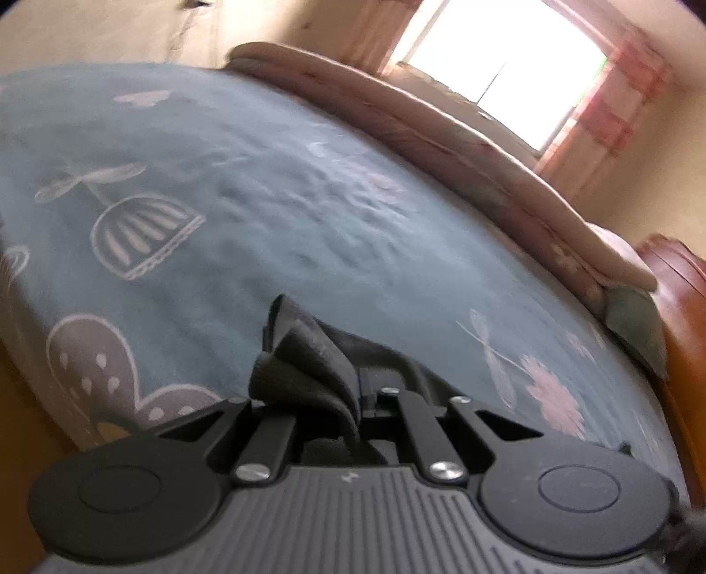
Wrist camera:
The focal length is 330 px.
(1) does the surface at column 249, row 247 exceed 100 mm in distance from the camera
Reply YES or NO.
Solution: YES
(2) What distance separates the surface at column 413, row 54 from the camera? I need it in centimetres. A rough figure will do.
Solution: 207 cm
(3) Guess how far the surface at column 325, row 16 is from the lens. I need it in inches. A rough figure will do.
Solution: 71 in
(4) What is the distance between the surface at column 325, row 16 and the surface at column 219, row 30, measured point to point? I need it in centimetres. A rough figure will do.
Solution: 104 cm
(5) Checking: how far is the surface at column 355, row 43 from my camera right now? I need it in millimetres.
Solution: 1962 mm
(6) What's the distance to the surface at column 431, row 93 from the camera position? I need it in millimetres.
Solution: 2144 mm
